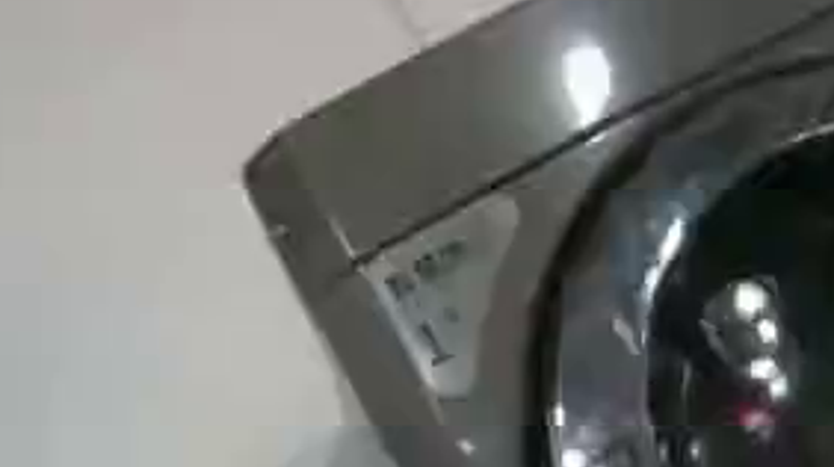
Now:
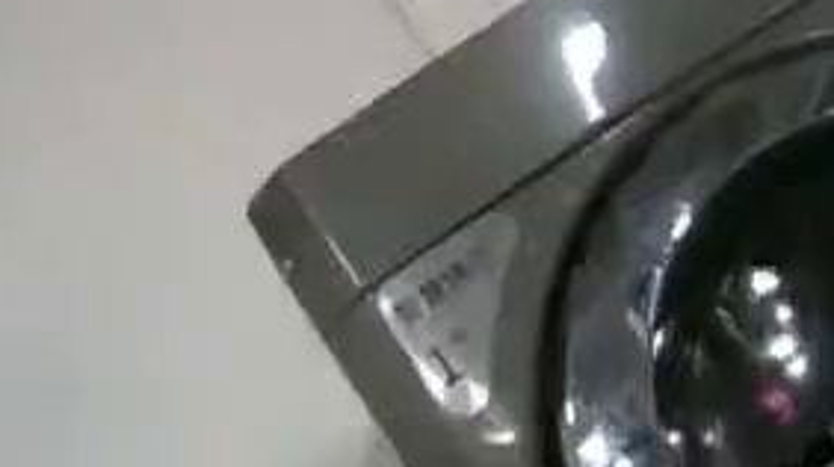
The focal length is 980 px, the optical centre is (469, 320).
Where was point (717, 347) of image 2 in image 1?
[701, 359]
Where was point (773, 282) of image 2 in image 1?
[760, 299]
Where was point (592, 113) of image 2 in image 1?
[596, 108]
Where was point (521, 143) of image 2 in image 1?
[527, 128]
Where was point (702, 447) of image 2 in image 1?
[685, 456]
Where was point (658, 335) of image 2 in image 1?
[651, 333]
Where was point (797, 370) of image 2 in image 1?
[779, 389]
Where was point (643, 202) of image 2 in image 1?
[643, 199]
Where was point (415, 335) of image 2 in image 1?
[406, 309]
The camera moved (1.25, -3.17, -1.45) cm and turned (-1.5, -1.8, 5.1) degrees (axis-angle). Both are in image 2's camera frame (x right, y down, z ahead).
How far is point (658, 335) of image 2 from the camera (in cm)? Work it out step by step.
Same point in image 1: (651, 333)
Lens distortion: small
With the camera's turn undone = (651, 333) rotated by (1.5, 1.8, -5.1) degrees = (682, 290)
Disparity in y = 290 − 335 = -45 px
Pixels from centre = 290 − 320 = -30 px
Depth = (focal length × move down − pixels from centre × move ahead) / disparity = (980 × (-3.17) − (-30) × (-1.45)) / (-45) = (-3106.6 − 43.5) / (-45) = -3150.1 / (-45) = 70.0 cm
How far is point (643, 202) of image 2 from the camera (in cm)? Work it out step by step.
Same point in image 1: (643, 199)
Lens distortion: small
With the camera's turn undone = (643, 199) rotated by (1.5, 1.8, -5.1) degrees = (663, 156)
Disparity in y = 156 − 202 = -46 px
Pixels from centre = 156 − 320 = -164 px
Depth = (focal length × move down − pixels from centre × move ahead) / disparity = (980 × (-3.17) − (-164) × (-1.45)) / (-46) = (-3106.6 − 237.8) / (-46) = -3344.4 / (-46) = 72.7 cm
